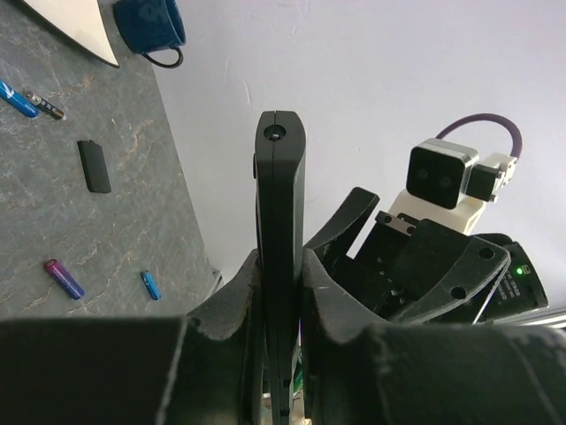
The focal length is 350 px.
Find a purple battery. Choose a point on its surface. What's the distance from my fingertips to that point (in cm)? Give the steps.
Where the fingertips would meet: pixel (283, 258), depth ≈ 14.9 cm
Purple battery: pixel (54, 267), depth ≈ 28.5 cm
Ahead = object depth − fingertip depth = 28.5 − 14.9 = 13.6 cm
Right of the fingertips ≈ -19.2 cm
Down from the fingertips ≈ 2.6 cm
Total distance = √(ahead² + right² + down²) = √(13.6² + (-19.2)² + 2.6²) = 23.7 cm
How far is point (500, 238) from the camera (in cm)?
29.2
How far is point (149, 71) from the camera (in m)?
0.645
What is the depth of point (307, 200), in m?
0.775
